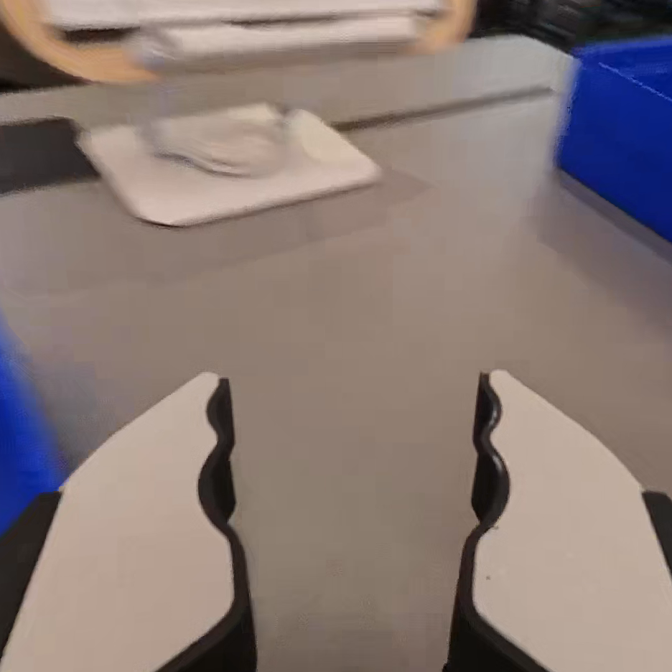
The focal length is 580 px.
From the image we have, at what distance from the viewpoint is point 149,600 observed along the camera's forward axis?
0.229 feet

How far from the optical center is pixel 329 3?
1.419ft

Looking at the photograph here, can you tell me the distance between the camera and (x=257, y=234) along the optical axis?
0.478 m

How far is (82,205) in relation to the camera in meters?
0.482

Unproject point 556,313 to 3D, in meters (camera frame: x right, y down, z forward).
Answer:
(0.168, -0.013, 0.438)

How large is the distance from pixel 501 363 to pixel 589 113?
1.001 ft

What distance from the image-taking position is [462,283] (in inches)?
17.84

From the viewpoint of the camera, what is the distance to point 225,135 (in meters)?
0.573

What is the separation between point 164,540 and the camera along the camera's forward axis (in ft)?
0.259

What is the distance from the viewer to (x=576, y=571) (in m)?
0.072

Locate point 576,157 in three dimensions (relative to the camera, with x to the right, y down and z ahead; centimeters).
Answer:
(23.8, -16.9, 59.1)

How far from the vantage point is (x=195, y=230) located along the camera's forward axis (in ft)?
1.550

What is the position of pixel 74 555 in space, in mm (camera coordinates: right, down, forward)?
(-36, 31, 77)
